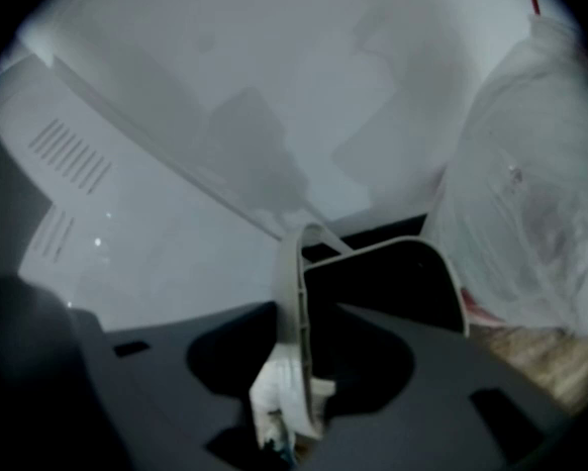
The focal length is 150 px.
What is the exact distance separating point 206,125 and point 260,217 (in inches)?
7.11

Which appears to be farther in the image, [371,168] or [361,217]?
[361,217]

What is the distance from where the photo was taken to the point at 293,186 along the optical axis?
0.237 metres

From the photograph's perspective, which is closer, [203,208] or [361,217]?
[203,208]

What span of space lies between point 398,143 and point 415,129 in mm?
29

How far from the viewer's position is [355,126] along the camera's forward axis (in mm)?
149

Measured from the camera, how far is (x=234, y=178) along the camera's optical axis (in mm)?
219

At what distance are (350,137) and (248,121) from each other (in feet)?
0.413

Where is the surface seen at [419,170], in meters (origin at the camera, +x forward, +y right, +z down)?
(0.183, 0.196, -0.100)

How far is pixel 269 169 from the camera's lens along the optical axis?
0.685ft

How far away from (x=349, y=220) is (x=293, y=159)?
6.97 inches

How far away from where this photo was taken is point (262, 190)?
24.1 centimetres

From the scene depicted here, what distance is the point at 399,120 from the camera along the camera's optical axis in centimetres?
13.2

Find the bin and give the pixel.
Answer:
[397,278]

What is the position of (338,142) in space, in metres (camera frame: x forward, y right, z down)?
(0.169, 0.056, -0.118)

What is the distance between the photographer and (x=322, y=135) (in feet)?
0.536

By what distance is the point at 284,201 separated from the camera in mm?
264

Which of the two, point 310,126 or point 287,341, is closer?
point 287,341
